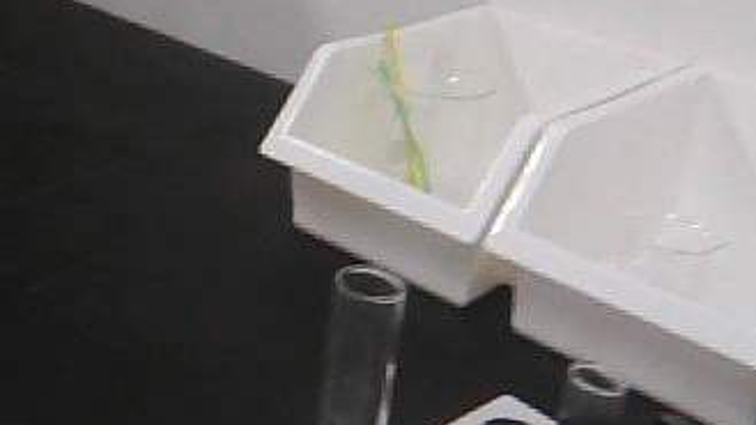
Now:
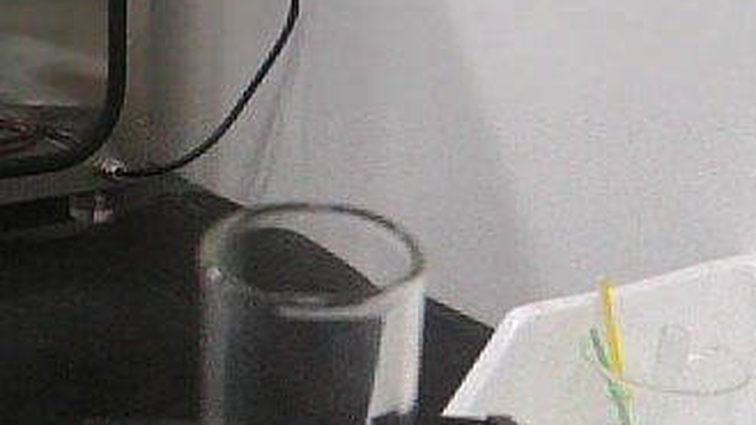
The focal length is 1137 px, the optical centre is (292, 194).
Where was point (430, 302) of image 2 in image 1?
[233, 63]
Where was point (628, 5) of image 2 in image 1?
out of view
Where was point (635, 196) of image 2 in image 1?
out of view
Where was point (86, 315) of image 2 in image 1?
out of view
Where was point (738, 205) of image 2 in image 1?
out of view
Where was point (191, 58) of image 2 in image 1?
out of view
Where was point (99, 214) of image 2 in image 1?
out of view
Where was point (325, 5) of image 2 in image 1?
out of view
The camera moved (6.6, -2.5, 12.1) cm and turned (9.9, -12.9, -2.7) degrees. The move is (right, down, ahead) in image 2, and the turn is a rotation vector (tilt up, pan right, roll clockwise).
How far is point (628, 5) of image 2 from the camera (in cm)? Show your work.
Same point in image 1: out of view, so can't triangulate
Depth ~ 72.5 cm
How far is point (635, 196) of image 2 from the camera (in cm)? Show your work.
Same point in image 1: out of view, so can't triangulate
Depth ~ 73.2 cm
